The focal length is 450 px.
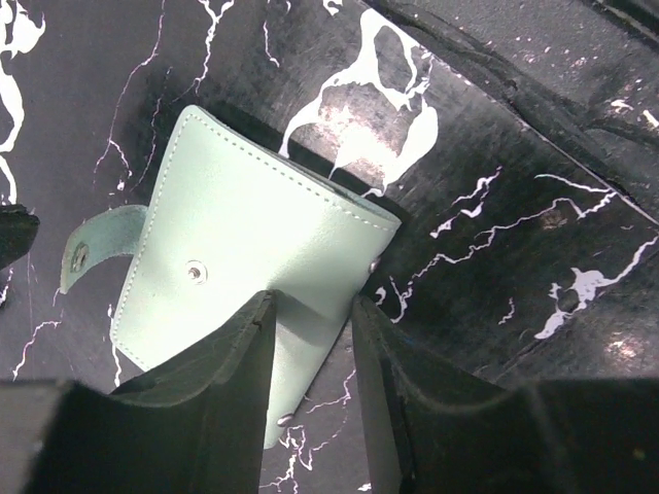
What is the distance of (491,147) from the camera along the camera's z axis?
0.13 m

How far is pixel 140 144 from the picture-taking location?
0.17m

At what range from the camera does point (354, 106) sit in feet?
0.44

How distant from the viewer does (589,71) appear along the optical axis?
11.7 cm

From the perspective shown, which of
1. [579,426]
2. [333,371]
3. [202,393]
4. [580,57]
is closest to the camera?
[579,426]

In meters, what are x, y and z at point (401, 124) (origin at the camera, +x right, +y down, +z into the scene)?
(0.021, -0.036, 0.132)

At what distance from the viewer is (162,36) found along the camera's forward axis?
150 millimetres

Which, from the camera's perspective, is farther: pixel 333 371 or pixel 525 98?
pixel 333 371

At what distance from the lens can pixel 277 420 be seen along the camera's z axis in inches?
6.83

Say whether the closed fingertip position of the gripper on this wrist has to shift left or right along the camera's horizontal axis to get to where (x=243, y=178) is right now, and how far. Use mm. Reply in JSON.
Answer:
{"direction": "left", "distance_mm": 21}

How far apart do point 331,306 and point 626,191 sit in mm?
91

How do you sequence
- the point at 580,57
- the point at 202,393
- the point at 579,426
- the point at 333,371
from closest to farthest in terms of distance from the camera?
1. the point at 579,426
2. the point at 202,393
3. the point at 580,57
4. the point at 333,371

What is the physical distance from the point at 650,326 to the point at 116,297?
19.5 centimetres

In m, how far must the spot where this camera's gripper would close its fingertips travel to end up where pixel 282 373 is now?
0.03

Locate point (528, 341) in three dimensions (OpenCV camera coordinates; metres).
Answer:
(0.061, 0.029, 0.138)

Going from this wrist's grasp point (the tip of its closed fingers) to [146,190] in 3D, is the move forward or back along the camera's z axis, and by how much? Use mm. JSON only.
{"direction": "forward", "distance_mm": 22}

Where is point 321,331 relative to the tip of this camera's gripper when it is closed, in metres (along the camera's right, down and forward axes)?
(0.003, 0.010, 0.001)

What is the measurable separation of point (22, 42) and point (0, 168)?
5.8cm

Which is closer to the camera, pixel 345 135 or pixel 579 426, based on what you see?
pixel 579 426

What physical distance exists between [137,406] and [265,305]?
0.09 meters

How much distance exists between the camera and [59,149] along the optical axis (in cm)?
18.0

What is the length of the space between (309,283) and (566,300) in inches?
3.02

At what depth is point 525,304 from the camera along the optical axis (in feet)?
0.44

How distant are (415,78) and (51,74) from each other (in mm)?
142

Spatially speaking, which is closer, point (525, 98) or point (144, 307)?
point (525, 98)

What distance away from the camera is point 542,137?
4.78 inches

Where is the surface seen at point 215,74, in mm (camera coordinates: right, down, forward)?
(-38, -57, 148)
